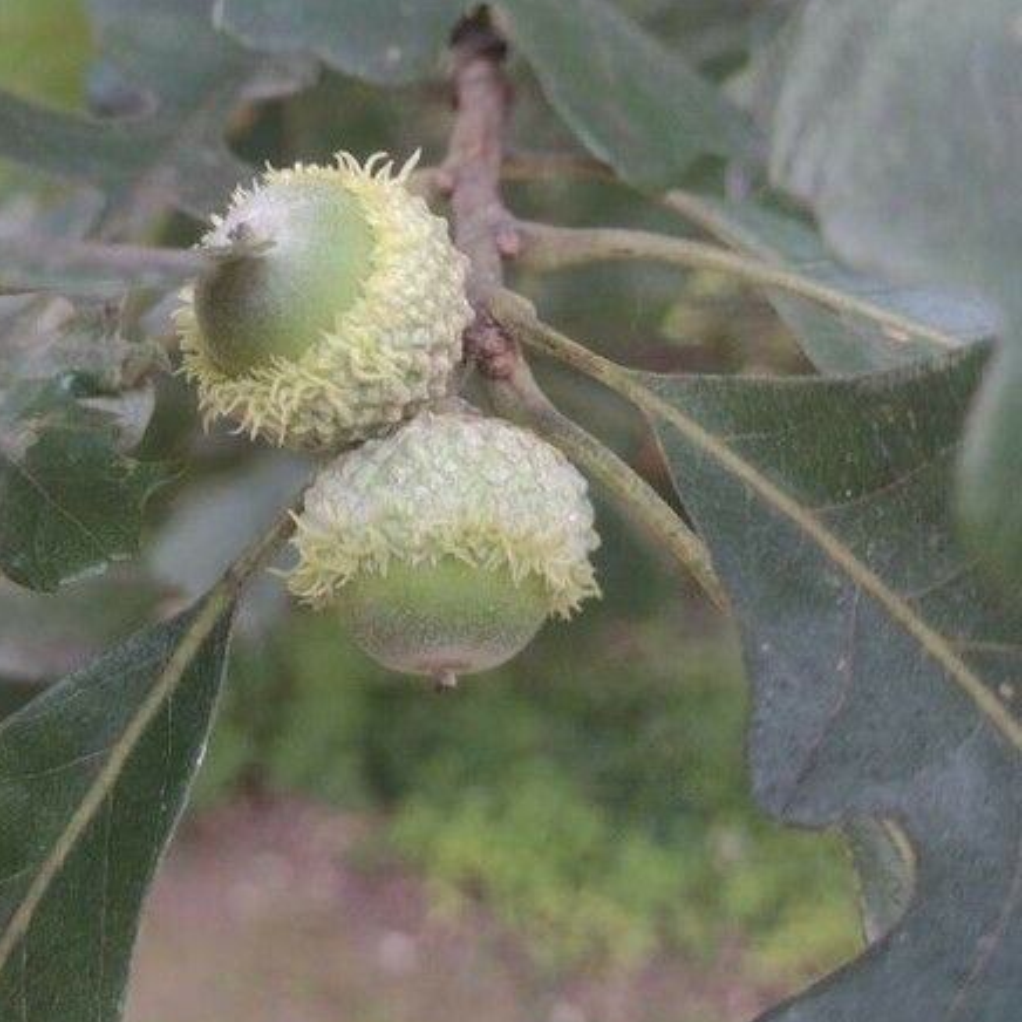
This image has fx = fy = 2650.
The acorn seen at (446, 542) has a width of 3 cm.
The true length of the cluster of two acorns, not its pixel size, is 5 cm.
The distance between the lens and the cluster of two acorns is 24 cm.
The distance between the lens and the acorn seen at (446, 542) is 24 cm.
